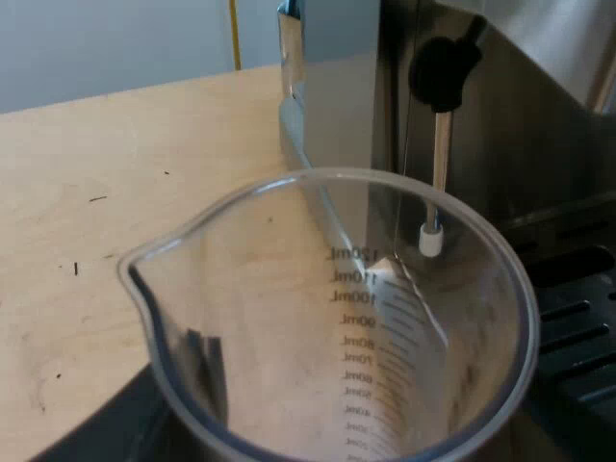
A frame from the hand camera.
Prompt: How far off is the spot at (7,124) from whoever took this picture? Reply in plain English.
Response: The camera is separated from the spot at (7,124) by 52.2 centimeters.

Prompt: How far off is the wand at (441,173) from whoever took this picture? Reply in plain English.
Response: The camera is separated from the wand at (441,173) by 26.9 centimeters.

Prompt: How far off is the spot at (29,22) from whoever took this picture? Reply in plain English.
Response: The camera is separated from the spot at (29,22) by 84.6 centimeters.

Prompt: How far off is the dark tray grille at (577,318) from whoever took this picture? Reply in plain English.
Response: The camera is separated from the dark tray grille at (577,318) by 30.2 centimeters.

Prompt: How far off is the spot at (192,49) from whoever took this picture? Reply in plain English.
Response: The camera is separated from the spot at (192,49) by 96.4 centimeters.

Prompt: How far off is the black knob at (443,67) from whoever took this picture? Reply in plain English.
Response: The camera is separated from the black knob at (443,67) by 23.3 centimeters.

